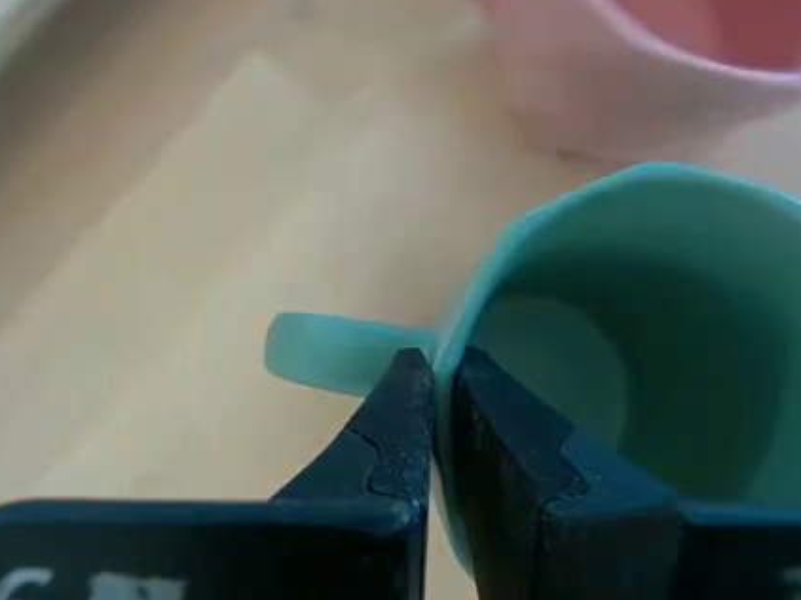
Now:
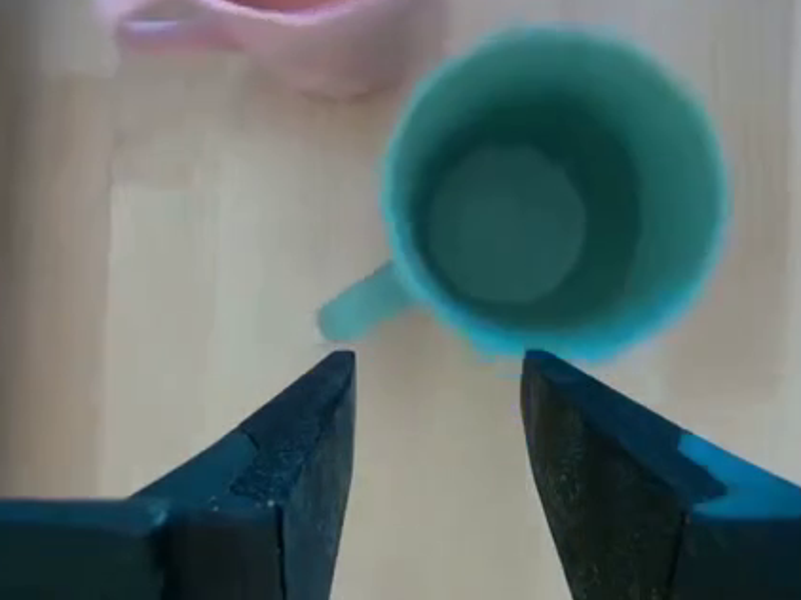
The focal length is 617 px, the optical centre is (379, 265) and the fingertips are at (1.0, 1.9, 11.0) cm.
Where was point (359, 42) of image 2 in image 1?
[634, 102]
